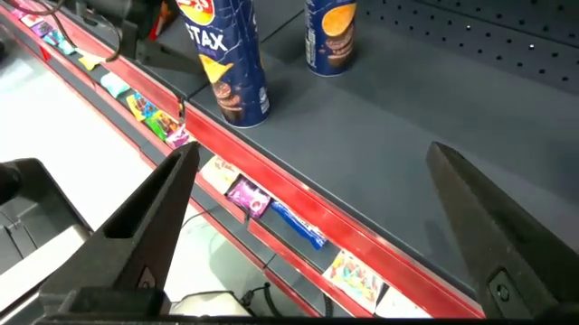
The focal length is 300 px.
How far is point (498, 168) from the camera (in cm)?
31.0
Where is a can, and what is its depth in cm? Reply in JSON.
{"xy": [220, 19], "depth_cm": 24.2}
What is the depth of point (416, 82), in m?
0.388
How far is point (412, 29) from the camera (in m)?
0.435
